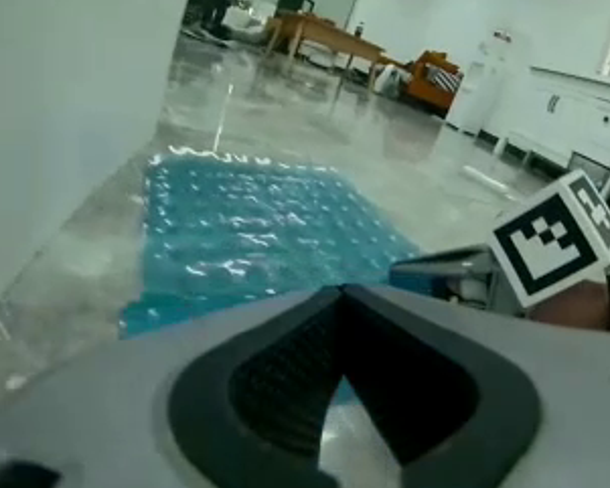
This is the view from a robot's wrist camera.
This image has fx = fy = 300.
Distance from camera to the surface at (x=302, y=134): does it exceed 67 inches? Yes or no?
No
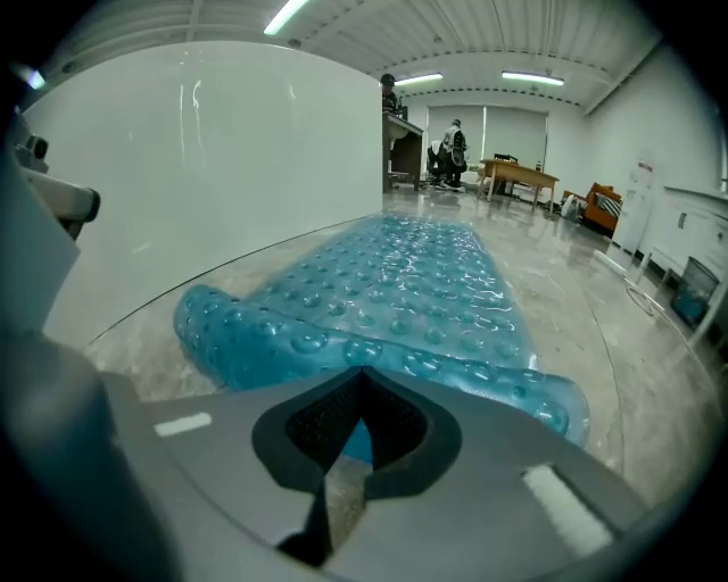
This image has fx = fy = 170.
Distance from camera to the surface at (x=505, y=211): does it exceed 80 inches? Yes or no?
No
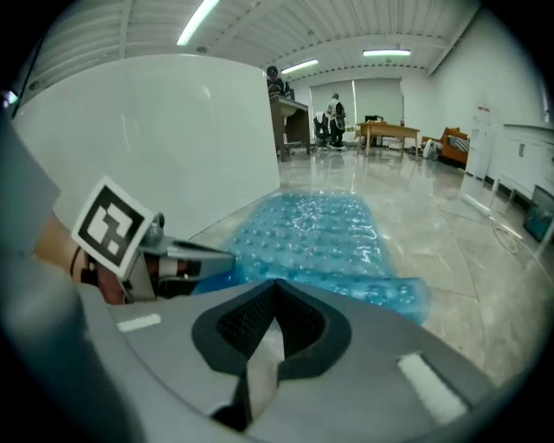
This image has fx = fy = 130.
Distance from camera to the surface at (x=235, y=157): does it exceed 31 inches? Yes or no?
No
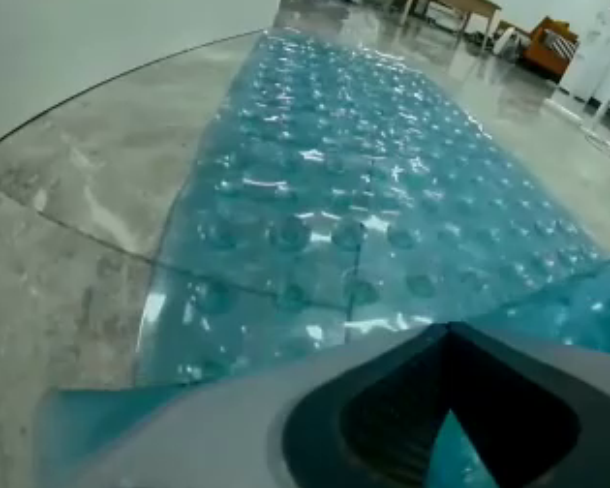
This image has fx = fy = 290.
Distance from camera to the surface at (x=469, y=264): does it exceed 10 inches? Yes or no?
No
